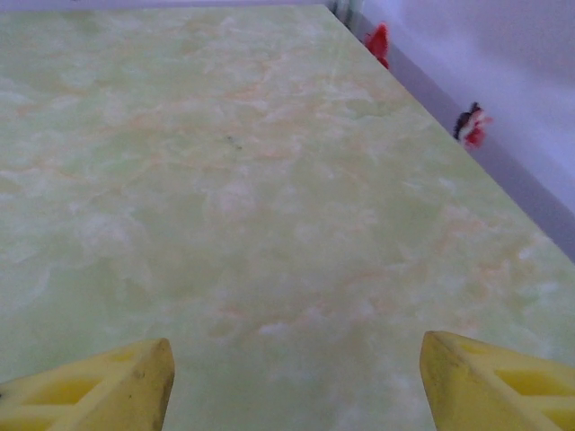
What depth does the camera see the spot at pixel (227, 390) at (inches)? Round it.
6 in
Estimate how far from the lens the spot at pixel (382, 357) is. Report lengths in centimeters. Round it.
18 cm
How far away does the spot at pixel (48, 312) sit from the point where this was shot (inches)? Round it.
7 in
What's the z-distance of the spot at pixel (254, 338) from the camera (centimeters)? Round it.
17 cm
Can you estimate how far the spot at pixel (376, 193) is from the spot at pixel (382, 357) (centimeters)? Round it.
12 cm
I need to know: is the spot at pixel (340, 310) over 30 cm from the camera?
no
